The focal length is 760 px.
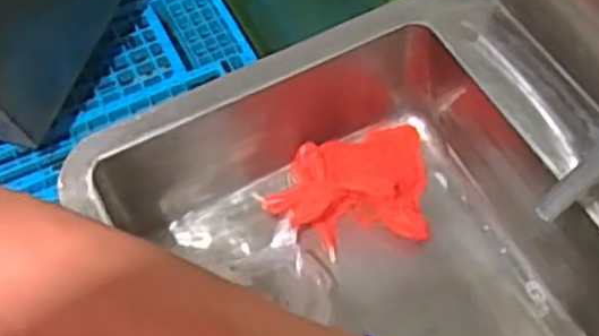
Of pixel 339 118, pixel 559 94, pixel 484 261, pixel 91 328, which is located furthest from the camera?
pixel 339 118

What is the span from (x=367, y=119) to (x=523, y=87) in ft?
0.82

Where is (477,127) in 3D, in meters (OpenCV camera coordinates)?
(0.242, -0.056, 1.018)

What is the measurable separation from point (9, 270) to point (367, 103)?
2.263 feet

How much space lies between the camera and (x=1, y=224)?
37.0 centimetres

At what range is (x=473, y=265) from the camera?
918mm

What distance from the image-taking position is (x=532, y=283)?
90.7cm

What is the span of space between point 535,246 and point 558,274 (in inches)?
2.11

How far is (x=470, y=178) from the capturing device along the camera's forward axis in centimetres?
99.3

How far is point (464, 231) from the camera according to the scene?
95.0cm

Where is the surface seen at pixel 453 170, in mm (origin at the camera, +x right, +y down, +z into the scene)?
(205, 3, 997)

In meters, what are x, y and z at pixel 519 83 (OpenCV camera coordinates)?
(0.250, -0.097, 0.848)

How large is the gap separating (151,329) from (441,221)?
64.9cm

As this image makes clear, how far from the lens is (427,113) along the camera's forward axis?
1039 mm

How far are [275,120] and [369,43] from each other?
15.7 centimetres

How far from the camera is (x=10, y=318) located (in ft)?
1.21

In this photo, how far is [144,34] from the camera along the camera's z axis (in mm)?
1976

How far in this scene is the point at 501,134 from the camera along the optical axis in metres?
1.00

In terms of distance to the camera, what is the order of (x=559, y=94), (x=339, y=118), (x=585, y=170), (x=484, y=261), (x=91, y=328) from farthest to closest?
(x=339, y=118) → (x=484, y=261) → (x=559, y=94) → (x=585, y=170) → (x=91, y=328)

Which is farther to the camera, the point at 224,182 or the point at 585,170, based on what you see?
the point at 224,182

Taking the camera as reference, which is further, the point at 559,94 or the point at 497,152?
the point at 497,152

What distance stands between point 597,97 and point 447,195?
25.0 centimetres
